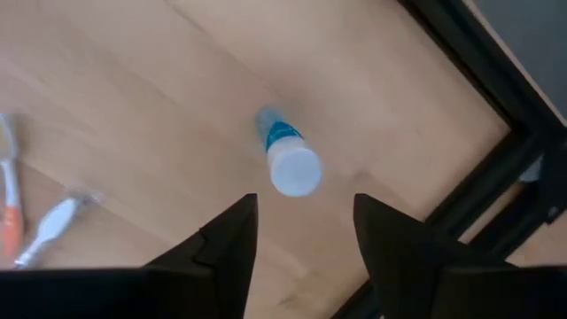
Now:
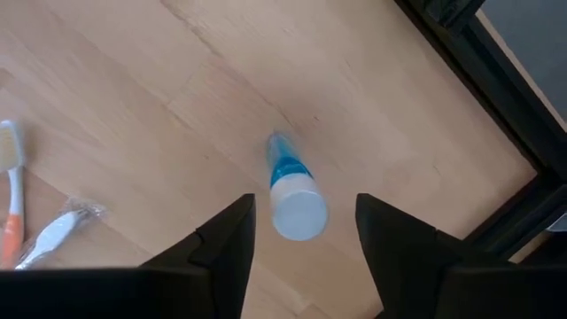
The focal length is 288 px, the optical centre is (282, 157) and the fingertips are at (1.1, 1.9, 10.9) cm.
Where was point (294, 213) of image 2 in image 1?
[290, 171]
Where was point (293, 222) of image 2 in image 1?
[290, 178]
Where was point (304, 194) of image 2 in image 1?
[298, 151]
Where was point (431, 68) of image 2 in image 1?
[409, 34]
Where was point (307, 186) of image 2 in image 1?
[300, 145]
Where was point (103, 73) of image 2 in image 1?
[93, 62]
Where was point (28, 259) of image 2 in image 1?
[32, 248]
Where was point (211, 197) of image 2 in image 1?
[208, 175]
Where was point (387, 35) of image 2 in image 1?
[365, 3]
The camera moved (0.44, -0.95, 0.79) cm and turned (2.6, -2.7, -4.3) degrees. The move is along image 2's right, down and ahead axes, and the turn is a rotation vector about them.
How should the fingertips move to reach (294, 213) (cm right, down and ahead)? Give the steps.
In image 1: (290, 171)
Lens distortion: small
Without the rotation = (290, 171) rotated by (-2.6, 2.7, 4.3) degrees = (302, 185)
Shift in y = 185 - 213 = -28 px
Pixels from centre = 185 - 157 = 28 px
Depth = (focal length * move down - pixels from centre * move ahead) / shift = (288 * (-0.95) - 28 * 0.79) / (-28) = (-273.6 - 22.12) / (-28) = -295.72 / (-28) = 10.6 cm
Right of the camera = (x - centre x) * depth / focal length = (294 - 282) * 10.6 / 288 = 0.4 cm
Down from the camera = (y - centre y) * depth / focal length = (213 - 157) * 10.6 / 288 = 2.1 cm
From the fingertips = (right, down, depth) - fingertips = (0.4, 2.1, 10.6) - (1.1, 1.9, 10.9) = (-0.7, 0.2, -0.3) cm
If I closed now, would that point be between the fingertips? yes
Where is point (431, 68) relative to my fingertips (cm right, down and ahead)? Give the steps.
In image 1: (409, 34)
Lens distortion: small
Without the rotation = (409, 34) rotated by (-2.6, 2.7, 4.3) degrees = (432, 57)
Shift in y = 57 - 68 = -11 px
Pixels from centre = 57 - 157 = -100 px
Depth = (focal length * move down - pixels from centre * move ahead) / shift = (288 * (-0.95) - (-100) * 0.79) / (-11) = (-273.6 - (-79)) / (-11) = -194.6 / (-11) = 17.7 cm
Right of the camera = (x - centre x) * depth / focal length = (431 - 282) * 17.7 / 288 = 9.2 cm
Down from the camera = (y - centre y) * depth / focal length = (68 - 157) * 17.7 / 288 = -5.5 cm
From the fingertips = (right, down, depth) - fingertips = (9.2, -5.5, 17.7) - (1.1, 1.9, 10.9) = (8.1, -7.4, 6.8) cm
If I closed now, would that point be between the fingertips? no
